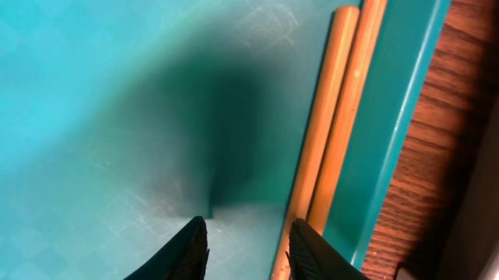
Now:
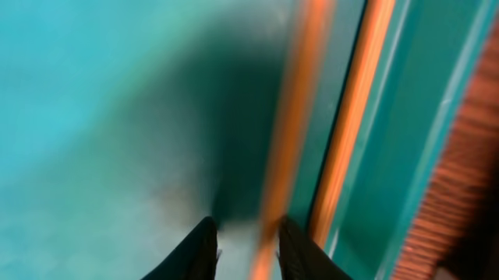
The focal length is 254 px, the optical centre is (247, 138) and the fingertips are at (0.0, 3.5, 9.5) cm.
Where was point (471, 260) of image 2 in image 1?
[427, 261]
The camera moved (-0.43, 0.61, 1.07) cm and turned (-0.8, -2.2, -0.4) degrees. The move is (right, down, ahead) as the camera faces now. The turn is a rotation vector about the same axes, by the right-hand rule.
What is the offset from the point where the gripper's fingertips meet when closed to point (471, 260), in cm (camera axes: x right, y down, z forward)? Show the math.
Match in image 1: (427, 261)
Lens distortion: small
Corrected for the turn = (427, 261) rotated by (0.8, 2.2, 0.4) degrees = (440, 261)
Disparity in x = 440 - 471 = -31 px
Pixels from centre = 440 - 247 = 193 px
Depth = (focal length * move right - pixels from centre * move ahead) / disparity = (254 * (-0.43) - 193 * 1.07) / (-31) = (-109.22 - 206.51) / (-31) = -315.73 / (-31) = 10.2 cm
Right of the camera = (x - centre x) * depth / focal length = (471 - 247) * 10.2 / 254 = 9.0 cm
Down from the camera = (y - centre y) * depth / focal length = (260 - 138) * 10.2 / 254 = 4.9 cm
Offset = (right, down, depth) - fingertips = (9.0, 4.9, 10.2) - (0.0, 3.5, 9.5) = (9.0, 1.4, 0.7) cm
Would the fingertips close on that exact spot? no
